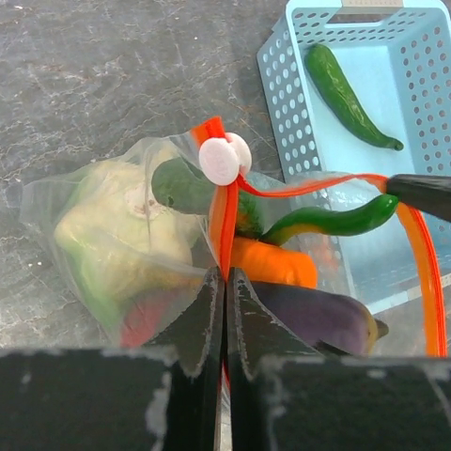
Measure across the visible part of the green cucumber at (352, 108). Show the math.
Actual size ≈ 13.8 cm
Endpoints: (308, 51), (381, 146)
Size in pixels = √((381 − 308)² + (146 − 51)²) = 120 px
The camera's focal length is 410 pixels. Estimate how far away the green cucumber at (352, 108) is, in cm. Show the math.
Depth = focal length × actual size ÷ size in pixels = 410 × 13.8 ÷ 120 = 47.1 cm
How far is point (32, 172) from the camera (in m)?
0.345
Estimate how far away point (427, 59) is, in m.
0.464
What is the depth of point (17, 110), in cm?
34.3
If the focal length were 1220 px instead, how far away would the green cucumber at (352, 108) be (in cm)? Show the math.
Depth = focal length × actual size ÷ size in pixels = 1220 × 13.8 ÷ 120 = 140.3 cm
